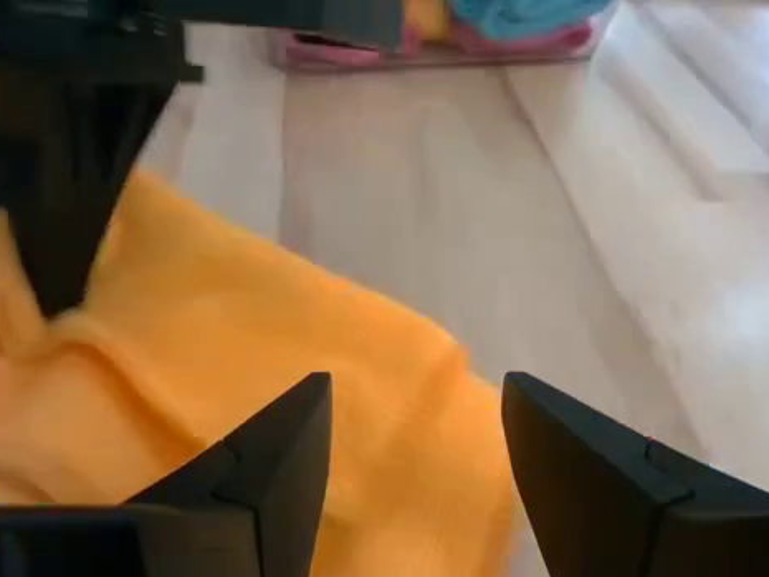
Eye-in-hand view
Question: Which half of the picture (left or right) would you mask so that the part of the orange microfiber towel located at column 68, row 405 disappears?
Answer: left

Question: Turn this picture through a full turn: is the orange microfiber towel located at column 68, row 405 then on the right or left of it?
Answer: left

